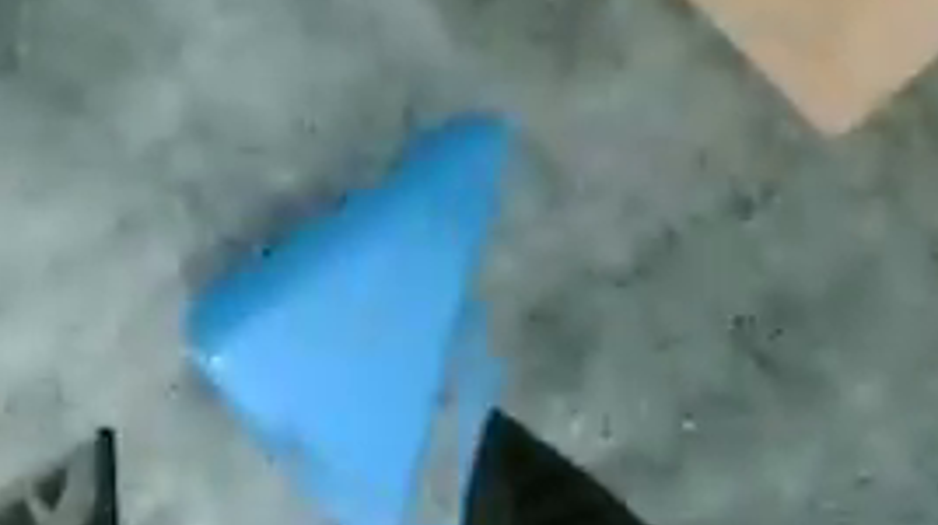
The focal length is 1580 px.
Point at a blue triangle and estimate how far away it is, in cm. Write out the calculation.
Location: (327, 337)
Opposite edges: (224, 274), (457, 350)
Apparent size = √((457 - 224)² + (350 - 274)²) = 245 px
True size ≈ 2.3 cm
Depth = focal length × true size / apparent size = 1580 × 2.3 / 245 = 14.8 cm
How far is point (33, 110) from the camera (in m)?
0.140
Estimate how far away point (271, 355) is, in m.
0.148
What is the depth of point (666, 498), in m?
0.165
